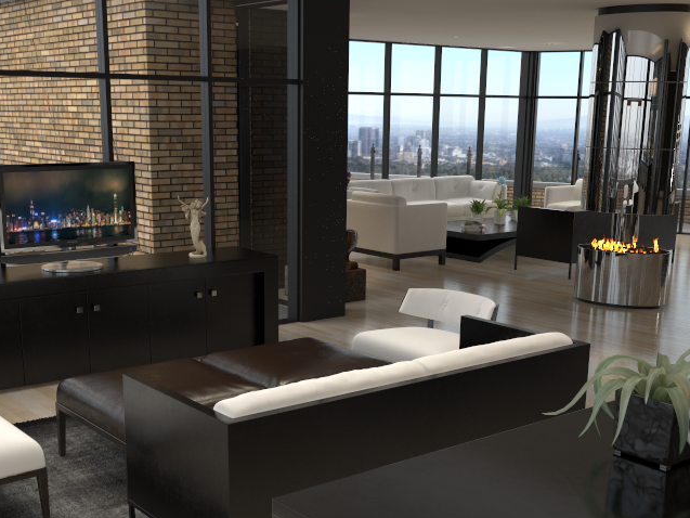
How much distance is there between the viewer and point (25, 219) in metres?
6.31

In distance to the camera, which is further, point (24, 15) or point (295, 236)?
point (295, 236)

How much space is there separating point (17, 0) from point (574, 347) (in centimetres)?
446

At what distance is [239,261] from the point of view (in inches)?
278

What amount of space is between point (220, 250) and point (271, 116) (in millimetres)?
1292

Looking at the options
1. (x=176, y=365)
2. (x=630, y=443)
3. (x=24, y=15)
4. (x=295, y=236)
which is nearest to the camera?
(x=630, y=443)

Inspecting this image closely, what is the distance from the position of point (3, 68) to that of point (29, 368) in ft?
6.73

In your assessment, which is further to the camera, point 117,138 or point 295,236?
point 295,236

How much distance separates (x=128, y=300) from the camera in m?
6.61

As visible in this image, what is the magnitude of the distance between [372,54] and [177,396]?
10.7m

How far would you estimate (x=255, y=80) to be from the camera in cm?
782

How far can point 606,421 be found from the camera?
2.37 metres

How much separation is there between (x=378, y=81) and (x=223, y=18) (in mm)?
6445

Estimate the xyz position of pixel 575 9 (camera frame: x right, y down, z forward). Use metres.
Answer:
(2.15, -2.31, 9.27)

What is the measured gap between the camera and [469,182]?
14789mm

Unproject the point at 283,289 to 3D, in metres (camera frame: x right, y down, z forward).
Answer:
(-0.54, 0.27, 8.31)

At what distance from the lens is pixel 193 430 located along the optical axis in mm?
3479

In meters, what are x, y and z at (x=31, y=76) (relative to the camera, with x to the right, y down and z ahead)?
(-2.14, -1.24, 6.67)

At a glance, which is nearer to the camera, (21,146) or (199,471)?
(199,471)

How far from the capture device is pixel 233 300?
23.5ft

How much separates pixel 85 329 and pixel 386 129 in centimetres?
833

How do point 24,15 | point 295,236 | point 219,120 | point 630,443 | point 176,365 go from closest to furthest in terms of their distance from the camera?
point 630,443, point 176,365, point 24,15, point 219,120, point 295,236

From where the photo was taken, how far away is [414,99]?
47.1ft
